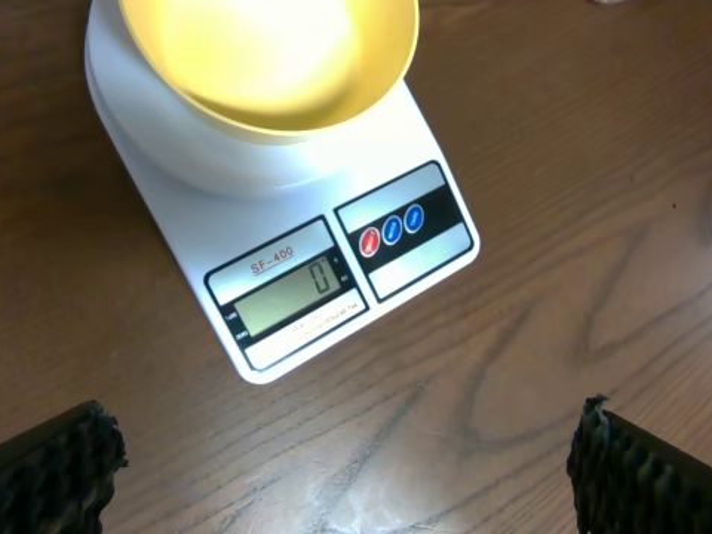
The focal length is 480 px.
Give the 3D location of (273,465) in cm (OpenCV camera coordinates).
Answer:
(-4.2, 10.1, 24.5)

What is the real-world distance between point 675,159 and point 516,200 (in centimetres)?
14.1

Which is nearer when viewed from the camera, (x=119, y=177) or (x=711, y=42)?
(x=119, y=177)

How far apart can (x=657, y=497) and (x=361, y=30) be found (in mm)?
224

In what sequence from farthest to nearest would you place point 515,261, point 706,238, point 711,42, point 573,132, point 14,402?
point 711,42 → point 706,238 → point 573,132 → point 515,261 → point 14,402

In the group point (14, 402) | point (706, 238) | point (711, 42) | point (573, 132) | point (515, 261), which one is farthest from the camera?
point (711, 42)

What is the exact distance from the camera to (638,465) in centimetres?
7.9

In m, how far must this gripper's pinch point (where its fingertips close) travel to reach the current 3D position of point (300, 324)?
0.148

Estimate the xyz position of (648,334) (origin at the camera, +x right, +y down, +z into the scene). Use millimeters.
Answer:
(196, 45, 323)

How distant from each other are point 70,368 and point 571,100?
340 millimetres

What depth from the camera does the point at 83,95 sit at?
23.9 cm

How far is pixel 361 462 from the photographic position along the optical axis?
0.258 m

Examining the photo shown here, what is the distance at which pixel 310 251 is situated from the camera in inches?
9.55

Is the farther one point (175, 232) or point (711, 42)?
point (711, 42)

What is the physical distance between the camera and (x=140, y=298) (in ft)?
0.773

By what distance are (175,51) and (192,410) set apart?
0.551 ft

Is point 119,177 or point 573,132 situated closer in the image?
point 119,177

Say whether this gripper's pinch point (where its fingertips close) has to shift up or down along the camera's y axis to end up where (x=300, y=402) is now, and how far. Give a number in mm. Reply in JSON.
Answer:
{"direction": "down", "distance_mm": 37}

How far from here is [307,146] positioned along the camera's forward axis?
227mm

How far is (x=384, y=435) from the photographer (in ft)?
0.864

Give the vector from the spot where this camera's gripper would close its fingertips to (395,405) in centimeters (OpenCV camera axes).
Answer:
(2.4, 4.3, 17.2)

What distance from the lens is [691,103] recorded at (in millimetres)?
359

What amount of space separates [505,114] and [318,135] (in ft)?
0.568

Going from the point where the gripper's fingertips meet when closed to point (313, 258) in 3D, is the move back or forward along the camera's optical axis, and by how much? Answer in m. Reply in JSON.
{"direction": "forward", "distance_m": 0.148}

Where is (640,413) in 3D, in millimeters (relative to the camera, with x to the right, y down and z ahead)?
(185, 95, 314)

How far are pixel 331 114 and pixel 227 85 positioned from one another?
0.160ft

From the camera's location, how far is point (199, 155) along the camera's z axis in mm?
215
